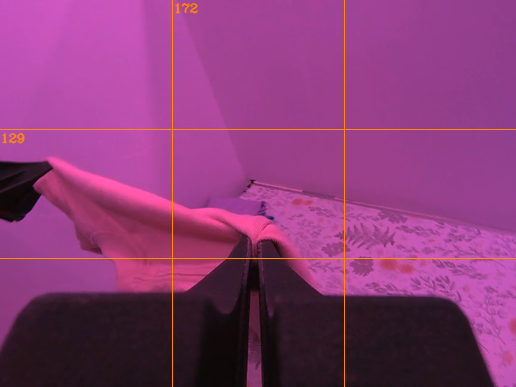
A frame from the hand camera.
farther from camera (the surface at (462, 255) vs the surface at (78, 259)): The surface at (78, 259).
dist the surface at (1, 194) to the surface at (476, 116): 82.0 centimetres.
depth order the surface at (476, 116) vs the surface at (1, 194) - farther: The surface at (476, 116).
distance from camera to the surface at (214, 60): 100.6 centimetres.
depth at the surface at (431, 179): 78.7 centimetres.
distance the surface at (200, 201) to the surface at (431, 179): 72.9 centimetres.
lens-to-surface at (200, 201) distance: 113.0 centimetres.
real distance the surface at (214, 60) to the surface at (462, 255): 87.6 centimetres.
